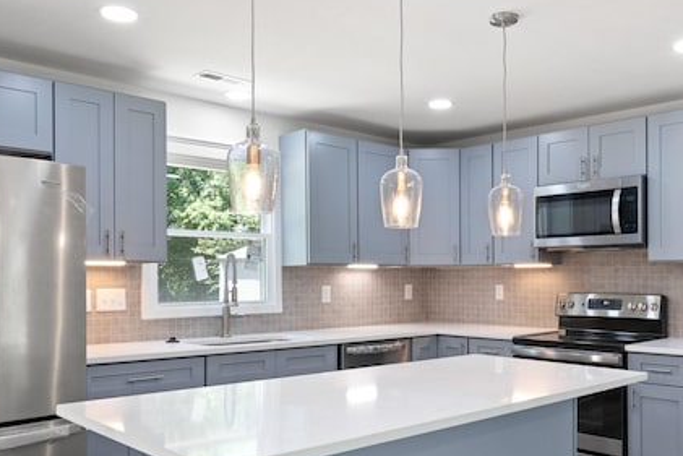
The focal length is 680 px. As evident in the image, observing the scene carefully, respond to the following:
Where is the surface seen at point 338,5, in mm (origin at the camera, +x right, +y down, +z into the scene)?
(-10, -901, 2825)

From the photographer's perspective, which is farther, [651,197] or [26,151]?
[651,197]

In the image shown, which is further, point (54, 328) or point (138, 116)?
point (138, 116)

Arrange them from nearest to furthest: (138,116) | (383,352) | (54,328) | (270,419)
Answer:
1. (270,419)
2. (54,328)
3. (138,116)
4. (383,352)

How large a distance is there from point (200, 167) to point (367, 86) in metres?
1.17

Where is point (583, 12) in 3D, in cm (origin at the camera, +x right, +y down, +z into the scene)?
(101, -90, 285)

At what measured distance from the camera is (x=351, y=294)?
16.7 ft

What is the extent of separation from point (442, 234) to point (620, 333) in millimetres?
1452

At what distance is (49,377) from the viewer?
114 inches

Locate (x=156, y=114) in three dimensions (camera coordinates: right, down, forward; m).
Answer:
(-0.99, -0.60, 3.72)

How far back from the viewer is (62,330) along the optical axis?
294 cm

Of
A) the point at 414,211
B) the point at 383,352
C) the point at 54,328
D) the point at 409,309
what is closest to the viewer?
the point at 414,211

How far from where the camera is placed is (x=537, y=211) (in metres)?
4.47

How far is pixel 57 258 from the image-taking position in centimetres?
295

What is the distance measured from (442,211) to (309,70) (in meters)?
1.76

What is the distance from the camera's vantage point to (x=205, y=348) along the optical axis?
3572 millimetres

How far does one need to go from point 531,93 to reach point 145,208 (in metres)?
2.33

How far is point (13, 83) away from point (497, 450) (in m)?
2.64

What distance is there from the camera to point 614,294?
4.35 meters

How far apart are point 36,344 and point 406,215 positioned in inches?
65.4

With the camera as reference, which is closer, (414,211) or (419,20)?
(414,211)

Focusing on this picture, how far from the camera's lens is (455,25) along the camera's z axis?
9.89 ft

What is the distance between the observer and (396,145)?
5353 mm
